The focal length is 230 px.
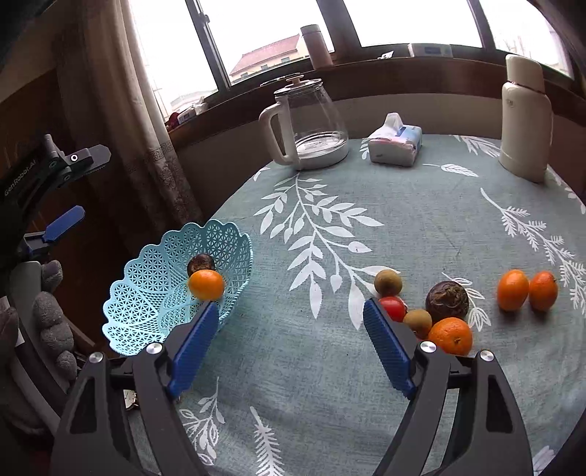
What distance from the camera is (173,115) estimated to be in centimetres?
88.8

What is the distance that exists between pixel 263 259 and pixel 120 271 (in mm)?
1640

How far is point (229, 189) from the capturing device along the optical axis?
0.978 metres

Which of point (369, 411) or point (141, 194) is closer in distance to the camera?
point (369, 411)

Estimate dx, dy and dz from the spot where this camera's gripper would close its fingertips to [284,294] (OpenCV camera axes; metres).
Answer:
(-0.008, 0.022, 0.116)

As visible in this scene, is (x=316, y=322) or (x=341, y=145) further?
(x=341, y=145)

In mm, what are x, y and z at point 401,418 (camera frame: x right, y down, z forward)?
(82, 130, 113)

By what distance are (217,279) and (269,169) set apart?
1.166 ft

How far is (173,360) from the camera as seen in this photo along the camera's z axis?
6.7cm

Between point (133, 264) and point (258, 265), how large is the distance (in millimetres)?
192

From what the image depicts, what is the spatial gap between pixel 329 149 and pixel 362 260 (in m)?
0.305

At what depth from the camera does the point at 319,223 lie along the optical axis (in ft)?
1.051

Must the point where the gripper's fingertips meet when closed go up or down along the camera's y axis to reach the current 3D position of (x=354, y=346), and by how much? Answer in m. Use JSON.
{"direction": "down", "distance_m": 0.054}

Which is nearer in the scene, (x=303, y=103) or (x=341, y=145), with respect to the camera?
(x=303, y=103)

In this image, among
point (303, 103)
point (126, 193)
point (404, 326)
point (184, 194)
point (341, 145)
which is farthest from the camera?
point (126, 193)

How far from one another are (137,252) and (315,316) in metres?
1.589

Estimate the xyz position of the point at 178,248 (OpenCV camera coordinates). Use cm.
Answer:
(-17.1, 1.1, 31.3)

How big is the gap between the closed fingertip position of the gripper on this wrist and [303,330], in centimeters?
8.7

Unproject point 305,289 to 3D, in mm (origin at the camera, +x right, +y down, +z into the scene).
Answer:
(16, 52, 242)

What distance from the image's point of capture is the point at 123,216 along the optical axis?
116.4 cm

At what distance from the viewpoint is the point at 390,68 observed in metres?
0.455

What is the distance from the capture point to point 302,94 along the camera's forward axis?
0.386m

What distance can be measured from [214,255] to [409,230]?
0.866ft

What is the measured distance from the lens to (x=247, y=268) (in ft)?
0.785

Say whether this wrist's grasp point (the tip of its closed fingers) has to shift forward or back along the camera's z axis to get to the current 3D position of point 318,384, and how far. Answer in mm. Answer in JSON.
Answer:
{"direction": "forward", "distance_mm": 27}

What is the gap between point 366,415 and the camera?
125 millimetres

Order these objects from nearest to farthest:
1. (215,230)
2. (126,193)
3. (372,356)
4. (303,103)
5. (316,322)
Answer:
(372,356)
(316,322)
(215,230)
(303,103)
(126,193)
